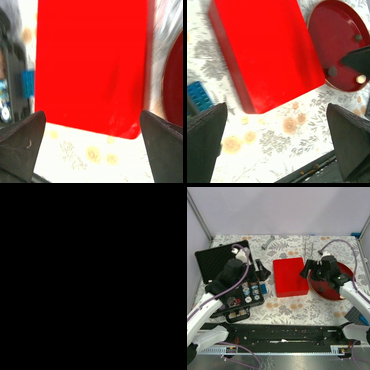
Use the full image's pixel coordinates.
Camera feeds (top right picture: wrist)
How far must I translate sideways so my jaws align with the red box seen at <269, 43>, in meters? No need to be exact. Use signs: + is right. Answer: -0.02
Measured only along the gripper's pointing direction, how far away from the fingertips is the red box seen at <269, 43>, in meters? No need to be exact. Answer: 0.22
